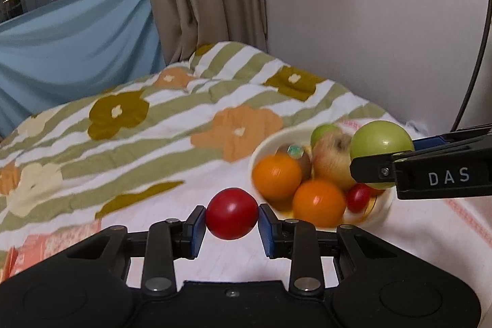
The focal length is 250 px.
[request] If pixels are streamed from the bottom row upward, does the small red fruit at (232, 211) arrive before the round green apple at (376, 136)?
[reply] yes
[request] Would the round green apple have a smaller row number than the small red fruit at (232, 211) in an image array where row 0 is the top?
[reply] yes
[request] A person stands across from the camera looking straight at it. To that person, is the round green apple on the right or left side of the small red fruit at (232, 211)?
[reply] left
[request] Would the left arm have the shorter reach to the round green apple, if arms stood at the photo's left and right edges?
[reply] no
